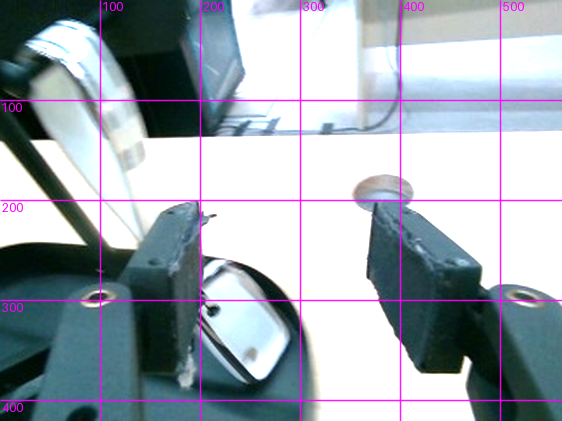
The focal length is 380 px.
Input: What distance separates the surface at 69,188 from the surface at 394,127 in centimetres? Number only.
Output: 133.8
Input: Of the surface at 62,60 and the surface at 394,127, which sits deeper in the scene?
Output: surface at 394,127
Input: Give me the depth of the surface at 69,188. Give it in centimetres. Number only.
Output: 39.1
